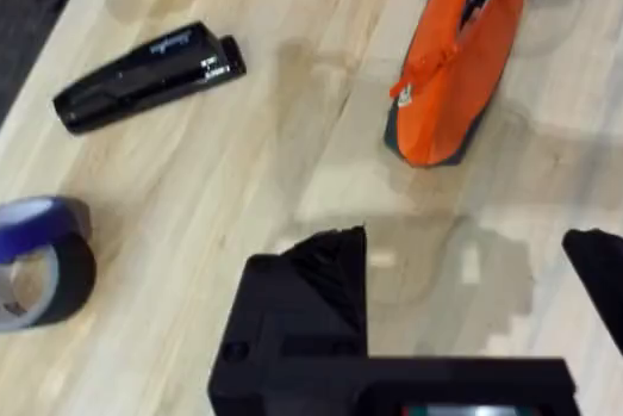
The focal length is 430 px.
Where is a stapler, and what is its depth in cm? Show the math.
Position in the image: (150, 73)
Endpoints: (55, 108), (235, 43)
Span in the image = √((235 - 55)² + (108 - 43)²) = 191 px
True span ≈ 17.5 cm
Depth = focal length × true span / span in the image = 430 × 17.5 / 191 = 39.4 cm
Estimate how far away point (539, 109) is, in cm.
41.7
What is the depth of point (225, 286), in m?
0.406
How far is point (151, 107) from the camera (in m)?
0.432
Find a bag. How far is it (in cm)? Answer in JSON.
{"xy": [454, 63], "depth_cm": 32.3}
